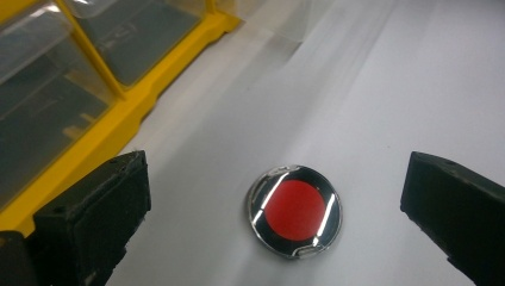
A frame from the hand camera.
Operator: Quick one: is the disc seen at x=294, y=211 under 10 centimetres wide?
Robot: yes
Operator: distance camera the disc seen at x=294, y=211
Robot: 17.4 centimetres
